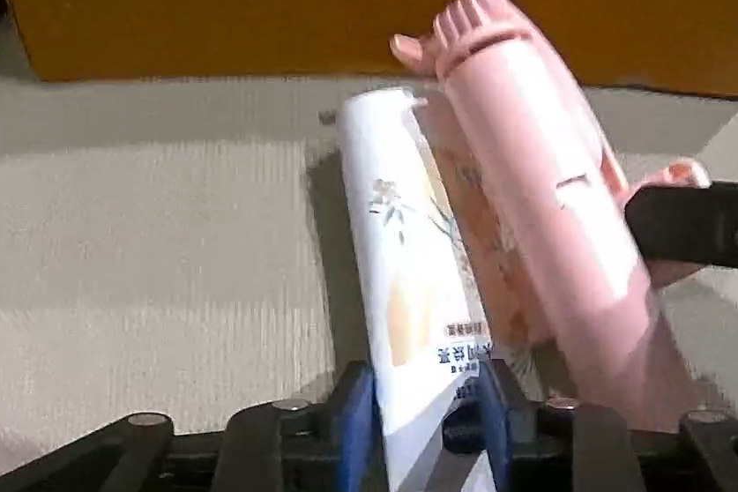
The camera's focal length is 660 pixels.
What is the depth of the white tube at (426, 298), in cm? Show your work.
True size: about 2.8 cm
Edges: (363, 308), (476, 292)
Size in pixels = sqrt((476 - 363)^2 + (308 - 292)^2) = 114 px
Distance = focal length * true size / size in pixels = 660 * 2.8 / 114 = 16.2 cm
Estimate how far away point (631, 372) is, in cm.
14.2
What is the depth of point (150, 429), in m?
0.091
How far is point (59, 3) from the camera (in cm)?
17.5
